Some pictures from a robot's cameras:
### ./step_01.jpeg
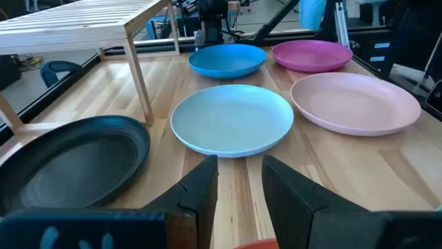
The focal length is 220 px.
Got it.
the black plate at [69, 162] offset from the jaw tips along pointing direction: 189 millimeters.
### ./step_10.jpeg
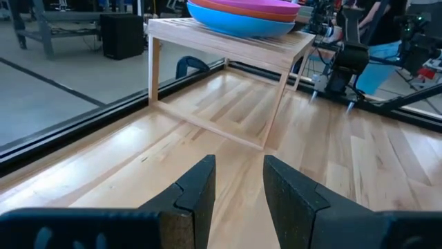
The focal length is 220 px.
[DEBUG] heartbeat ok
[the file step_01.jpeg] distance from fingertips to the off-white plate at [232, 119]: 283 millimeters.
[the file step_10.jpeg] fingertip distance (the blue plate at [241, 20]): 279 millimeters.
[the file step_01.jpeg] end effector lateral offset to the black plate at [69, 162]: Left: 235 millimeters.
